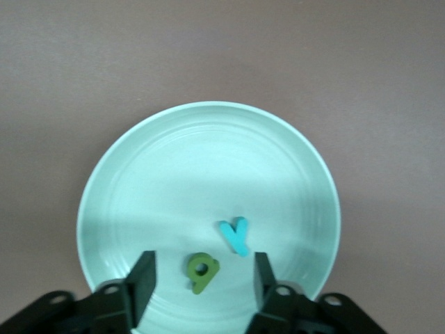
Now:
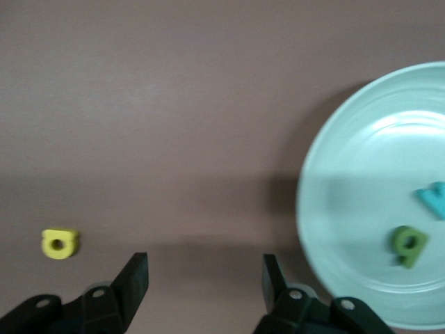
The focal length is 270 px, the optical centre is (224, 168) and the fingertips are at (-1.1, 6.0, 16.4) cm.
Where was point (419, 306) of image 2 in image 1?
[197, 330]
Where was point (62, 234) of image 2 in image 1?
out of view
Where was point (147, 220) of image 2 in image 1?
out of view
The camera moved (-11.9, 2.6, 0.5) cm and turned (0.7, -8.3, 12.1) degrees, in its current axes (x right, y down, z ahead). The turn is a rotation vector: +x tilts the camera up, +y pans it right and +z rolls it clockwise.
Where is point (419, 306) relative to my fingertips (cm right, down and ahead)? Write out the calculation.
Same point in image 1: (197, 330)
Lens distortion: small
Corrected for the turn = (197, 330) rotated by (-0.7, 8.3, -12.1) degrees = (271, 333)
Disparity in x = 271 - 419 = -148 px
Pixels from centre = 271 - 224 = 47 px
Depth = (focal length * move right - pixels from centre * move ahead) / disparity = (270 * (-11.9) - 47 * 0.5) / (-148) = (-3213 - 23.5) / (-148) = -3236.5 / (-148) = 21.9 cm
Right of the camera: about 16.1 cm
Down from the camera: about 11.4 cm
From the fingertips = (right, down, depth) - fingertips = (16.1, 11.4, 21.9) - (-1.1, 6.0, 16.4) = (17.2, 5.4, 5.5) cm
If I closed now, would that point be between the fingertips? no
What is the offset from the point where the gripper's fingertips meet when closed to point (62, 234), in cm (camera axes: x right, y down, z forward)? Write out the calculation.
Same point in image 1: out of view, so can't triangulate
Depth: about 22.0 cm
Right of the camera: about -13.4 cm
Down from the camera: about 5.5 cm
From the fingertips = (right, down, depth) - fingertips = (-13.4, 5.5, 22.0) - (-1.1, 6.0, 16.4) = (-12.3, -0.5, 5.6) cm
If I closed now, would that point be between the fingertips? no
